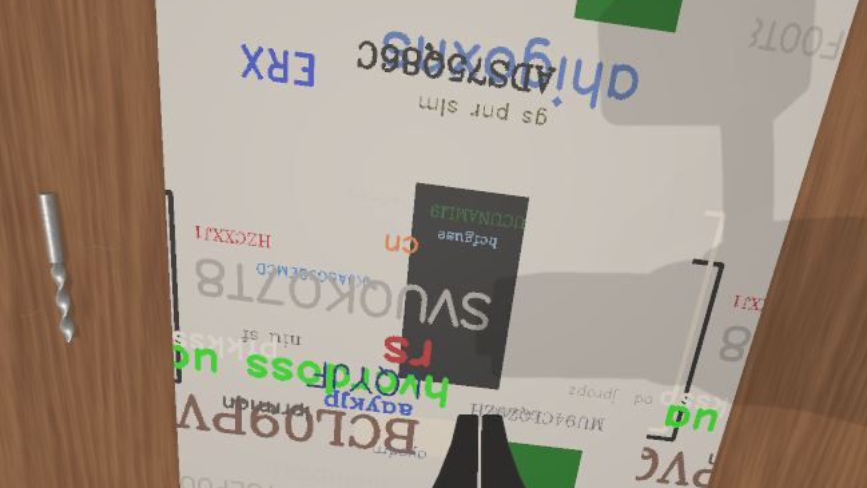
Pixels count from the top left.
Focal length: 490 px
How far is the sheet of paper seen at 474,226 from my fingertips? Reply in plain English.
approx 0.068 m
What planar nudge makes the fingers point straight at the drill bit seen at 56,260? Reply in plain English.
Adjust 0.145 m left and 0.032 m up.
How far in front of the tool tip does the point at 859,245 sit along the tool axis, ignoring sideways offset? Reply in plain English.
Something like 0.053 m.
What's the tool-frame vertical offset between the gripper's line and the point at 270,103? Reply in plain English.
Around 0.083 m up, I think.
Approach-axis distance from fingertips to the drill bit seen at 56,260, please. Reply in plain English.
Around 0.049 m to go.
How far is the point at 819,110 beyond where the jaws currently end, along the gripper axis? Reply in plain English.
Around 0.054 m forward.
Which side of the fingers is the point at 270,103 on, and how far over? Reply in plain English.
Something like 0.067 m left.
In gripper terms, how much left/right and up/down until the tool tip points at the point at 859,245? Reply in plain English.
Slide 0.130 m right and 0.037 m up.
